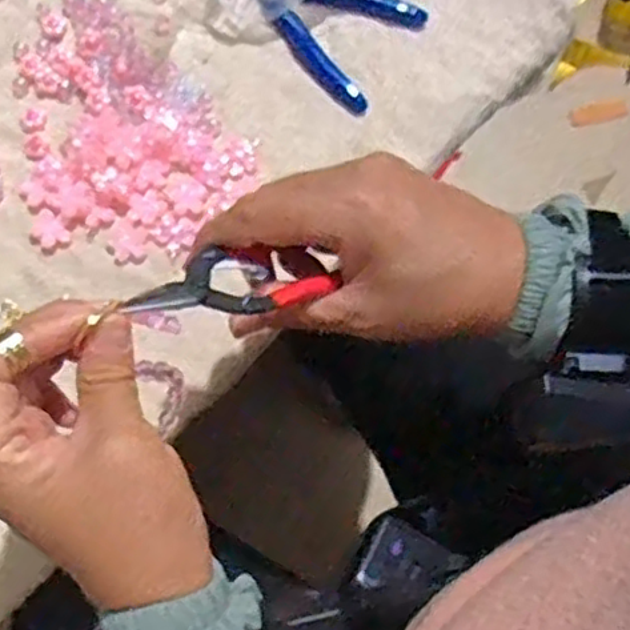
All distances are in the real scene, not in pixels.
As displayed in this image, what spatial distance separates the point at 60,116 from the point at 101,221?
70 mm

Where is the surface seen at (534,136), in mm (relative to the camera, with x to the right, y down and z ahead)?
(289, -233, 1129)

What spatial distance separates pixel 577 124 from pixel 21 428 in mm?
1002

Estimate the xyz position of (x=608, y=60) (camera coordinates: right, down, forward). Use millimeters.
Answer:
(397, -342, 1177)

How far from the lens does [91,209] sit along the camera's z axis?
1.579 feet

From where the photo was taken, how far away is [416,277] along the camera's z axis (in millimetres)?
346

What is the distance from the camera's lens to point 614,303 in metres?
0.363

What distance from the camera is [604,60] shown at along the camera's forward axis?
46.40 inches

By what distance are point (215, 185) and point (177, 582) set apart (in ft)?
0.896

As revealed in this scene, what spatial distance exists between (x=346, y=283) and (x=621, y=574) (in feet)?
0.515

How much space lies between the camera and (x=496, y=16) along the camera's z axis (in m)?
0.553

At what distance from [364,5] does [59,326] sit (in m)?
0.338

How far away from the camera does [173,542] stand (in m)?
0.286

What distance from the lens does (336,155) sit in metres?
0.515

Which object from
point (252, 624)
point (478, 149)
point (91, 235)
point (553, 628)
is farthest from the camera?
point (478, 149)

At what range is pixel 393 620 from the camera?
415mm

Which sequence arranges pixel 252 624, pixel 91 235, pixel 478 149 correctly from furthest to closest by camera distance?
pixel 478 149 → pixel 91 235 → pixel 252 624

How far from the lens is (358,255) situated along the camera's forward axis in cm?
34.1

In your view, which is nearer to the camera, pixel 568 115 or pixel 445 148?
pixel 445 148

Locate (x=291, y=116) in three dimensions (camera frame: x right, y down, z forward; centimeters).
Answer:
(-1.6, -12.1, 51.8)

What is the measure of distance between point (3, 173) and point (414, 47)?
26.8 centimetres

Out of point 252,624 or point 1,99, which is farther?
point 1,99

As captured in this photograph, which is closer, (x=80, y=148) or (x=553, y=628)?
(x=553, y=628)
